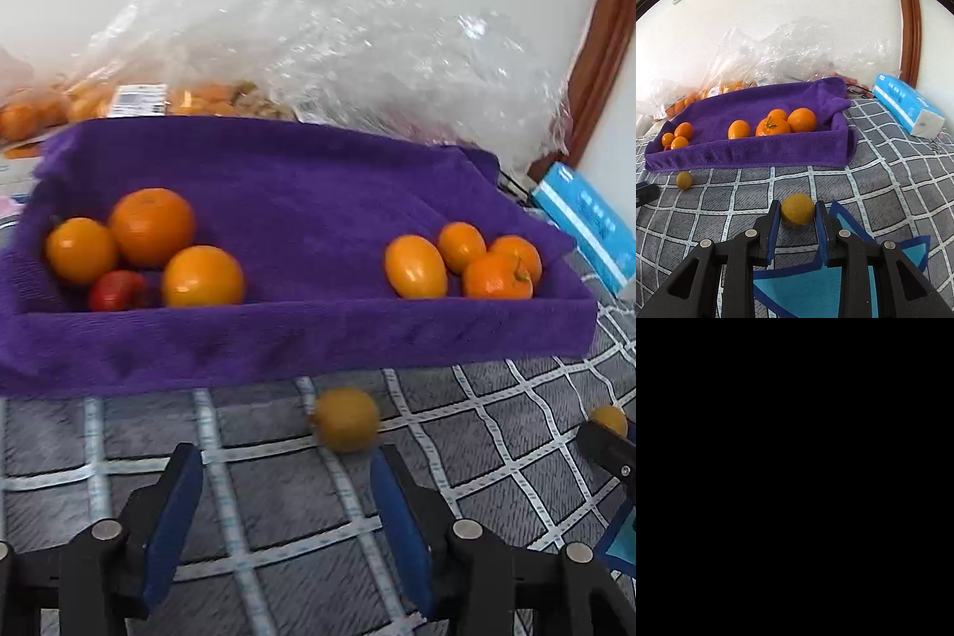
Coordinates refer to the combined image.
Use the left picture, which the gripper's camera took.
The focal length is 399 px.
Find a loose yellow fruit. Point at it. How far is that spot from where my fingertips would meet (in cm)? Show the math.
Where the fingertips would meet: pixel (285, 455), depth ≈ 13.1 cm
Loose yellow fruit: pixel (346, 421), depth ≈ 13.6 cm
Forward = object depth - fingertip depth = 13.6 - 13.1 = 0.5 cm
Right of the fingertips ≈ 2.1 cm
Down from the fingertips ≈ -1.1 cm
Straight-line distance = √(forward² + right² + down²) = √(0.5² + 2.1² + (-1.1)²) = 2.4 cm
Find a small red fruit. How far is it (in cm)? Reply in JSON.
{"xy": [116, 291], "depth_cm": 14.5}
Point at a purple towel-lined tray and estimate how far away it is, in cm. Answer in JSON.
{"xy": [294, 342], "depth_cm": 14.6}
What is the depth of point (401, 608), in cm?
10.8
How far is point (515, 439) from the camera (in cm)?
16.6
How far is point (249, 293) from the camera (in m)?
0.187
